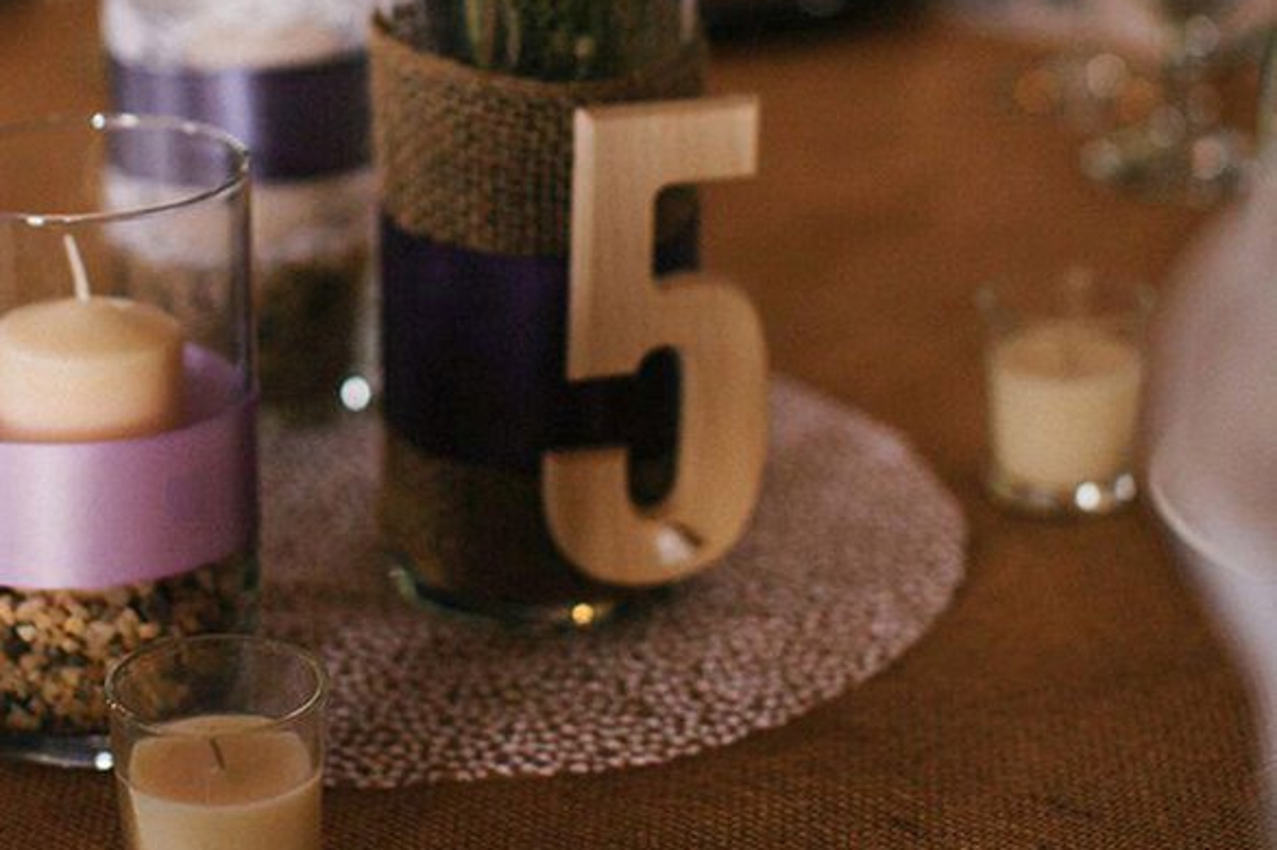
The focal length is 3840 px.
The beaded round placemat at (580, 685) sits 119.0 centimetres from the camera.
